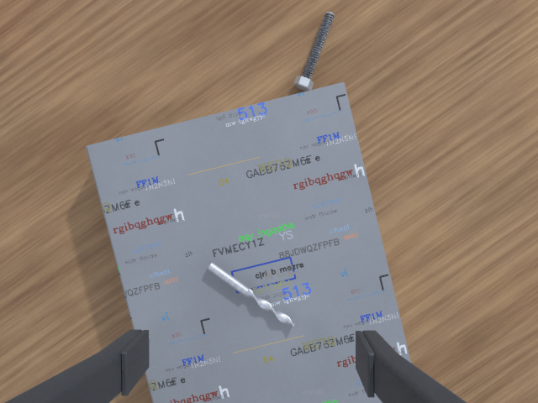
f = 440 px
Input: How much more must the gripper move forward for its fingers to be level with the point at (x=269, y=129)?
Output: 3.4 inches ahead.
Input: How should I move, left or right, to get my gripper in line with the bolt?
Output: Right, as far as I can tell.
Input: up or down, gripper frame, gripper line to the point at (x=292, y=357), how far
Output: Roughly 1.4 inches down.
Input: the 3d offset from hand to the book in hand frame
Output: 0.0 inches to the right, 1.3 inches up and 3.4 inches forward to get there.
Input: Before grasping the drill bit, what lateral and vertical alignment move is needed?
Output: You'd go 0.3 inches to the left and 0.0 inches up.
Input: Report fingertip-to-point at (x=67, y=118) range.
Output: 7.3 inches away.
Input: Tell me how much farther the gripper must advance to line up with the bolt.
Output: Roughly 4.1 inches ahead of the tips.
